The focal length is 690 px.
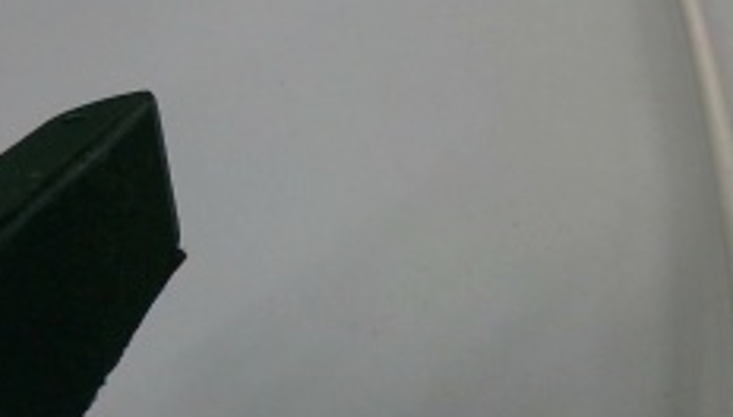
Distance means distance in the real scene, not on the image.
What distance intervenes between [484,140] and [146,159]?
14.0 cm

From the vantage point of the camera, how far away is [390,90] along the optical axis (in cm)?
23.3

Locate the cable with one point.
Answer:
[728, 181]

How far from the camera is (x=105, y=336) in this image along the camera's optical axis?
0.080 metres

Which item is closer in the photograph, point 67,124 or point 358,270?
point 67,124

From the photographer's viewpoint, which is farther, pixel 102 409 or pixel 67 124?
pixel 102 409

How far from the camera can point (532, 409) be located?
155 millimetres

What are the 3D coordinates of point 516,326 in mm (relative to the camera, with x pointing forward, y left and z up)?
(168, -37, -29)

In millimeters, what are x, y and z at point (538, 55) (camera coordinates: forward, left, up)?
(232, -61, 54)

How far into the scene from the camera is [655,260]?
0.567 feet

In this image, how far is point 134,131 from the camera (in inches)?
3.34

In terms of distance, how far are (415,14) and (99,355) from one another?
207 mm

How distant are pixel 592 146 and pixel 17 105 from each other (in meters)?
0.202

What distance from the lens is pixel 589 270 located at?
17.5 cm

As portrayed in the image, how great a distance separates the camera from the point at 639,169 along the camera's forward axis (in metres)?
0.193

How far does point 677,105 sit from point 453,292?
98mm

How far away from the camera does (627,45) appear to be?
229 millimetres
